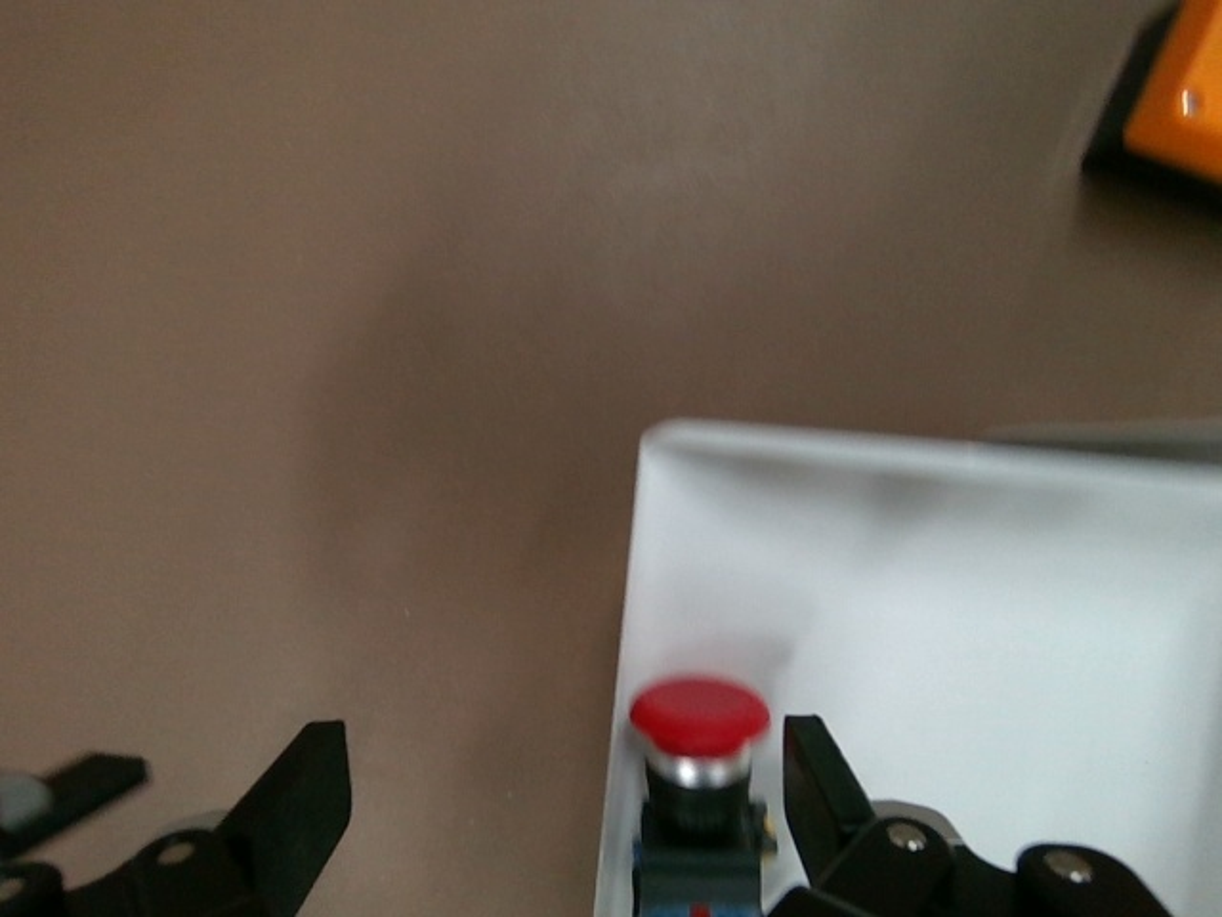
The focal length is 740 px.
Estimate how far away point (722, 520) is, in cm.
23.2
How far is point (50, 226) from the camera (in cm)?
37.3
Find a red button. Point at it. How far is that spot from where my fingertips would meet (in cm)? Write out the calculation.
Where the fingertips would meet: pixel (566, 730), depth ≈ 16.4 cm
Red button: pixel (694, 717), depth ≈ 22.3 cm
Forward = object depth - fingertip depth = 22.3 - 16.4 = 5.9 cm
Right of the fingertips ≈ 3.4 cm
Down from the fingertips ≈ 1.7 cm
Straight-line distance = √(forward² + right² + down²) = √(5.9² + 3.4² + 1.7²) = 7.0 cm
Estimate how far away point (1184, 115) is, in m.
0.29
